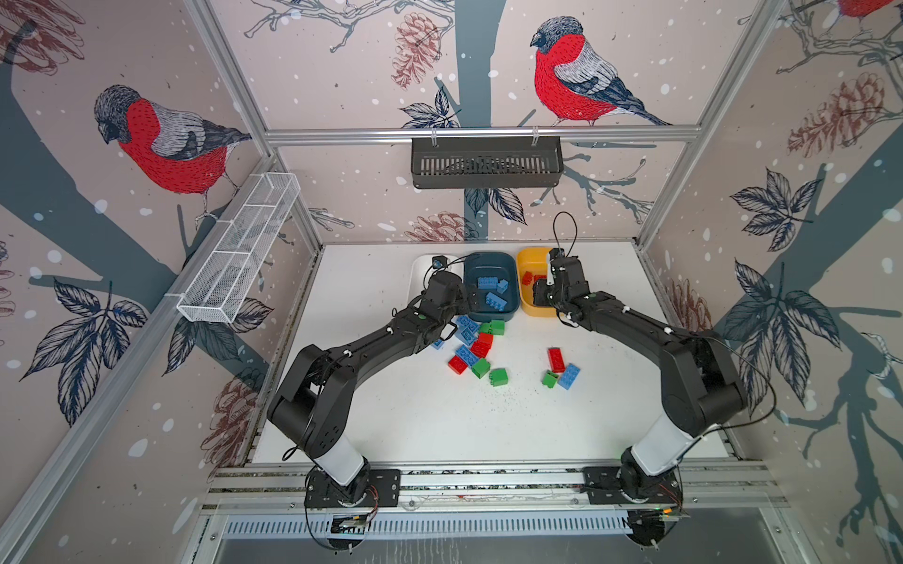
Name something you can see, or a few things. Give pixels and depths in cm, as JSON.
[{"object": "blue lego in teal bin", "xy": [485, 281], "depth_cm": 109.8}, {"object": "blue lego", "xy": [464, 351], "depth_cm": 94.5}, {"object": "black hanging wire basket", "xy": [442, 162], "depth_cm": 95.6}, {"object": "green lego", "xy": [549, 379], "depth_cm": 88.2}, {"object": "red lego", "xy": [481, 347], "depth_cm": 95.0}, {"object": "white wire mesh basket", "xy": [217, 290], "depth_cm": 71.4}]
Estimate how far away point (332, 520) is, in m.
0.716
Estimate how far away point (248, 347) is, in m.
0.902
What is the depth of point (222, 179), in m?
0.820
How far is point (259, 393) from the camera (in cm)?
93.6
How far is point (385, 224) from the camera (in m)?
1.218
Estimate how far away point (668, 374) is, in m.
0.489
